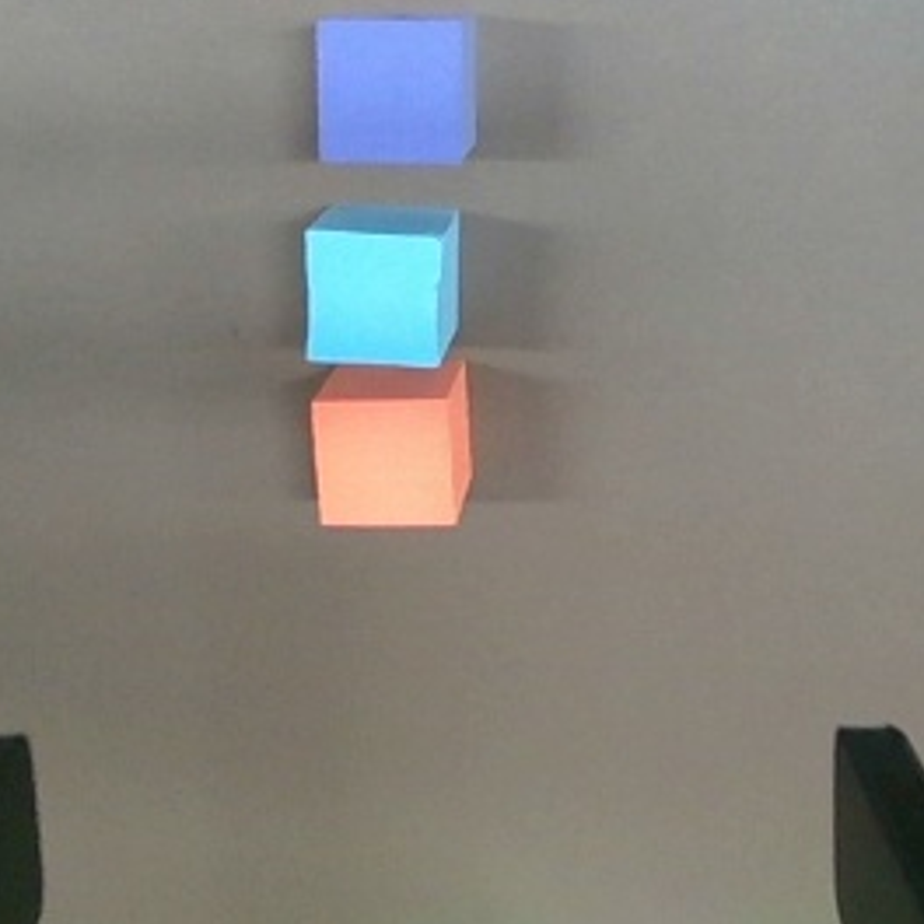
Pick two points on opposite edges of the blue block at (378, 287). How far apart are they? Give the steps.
True span ~ 6.4 cm
Opposite edges: (309, 287), (456, 287)
Apparent span = 456 - 309 = 147 px
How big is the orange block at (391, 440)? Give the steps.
True span ~ 7.1 cm
Opposite edges: (388, 368), (395, 525)
Apparent span = sqrt((395 - 388)**2 + (525 - 368)**2) = 157 px
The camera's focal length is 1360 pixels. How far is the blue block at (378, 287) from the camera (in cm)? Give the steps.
Depth = focal length * true span / apparent span = 1360 * 6.4 / 147 = 59.2 cm
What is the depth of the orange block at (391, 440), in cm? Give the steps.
Depth = focal length * true span / apparent span = 1360 * 7.1 / 157 = 61.5 cm
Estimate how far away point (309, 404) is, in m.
0.667
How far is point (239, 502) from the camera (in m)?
0.682
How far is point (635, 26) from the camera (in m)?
0.609
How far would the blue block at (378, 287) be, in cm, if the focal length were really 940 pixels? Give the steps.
Depth = focal length * true span / apparent span = 940 * 6.4 / 147 = 40.9 cm
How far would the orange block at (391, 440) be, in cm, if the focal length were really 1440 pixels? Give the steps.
Depth = focal length * true span / apparent span = 1440 * 7.1 / 157 = 65.1 cm
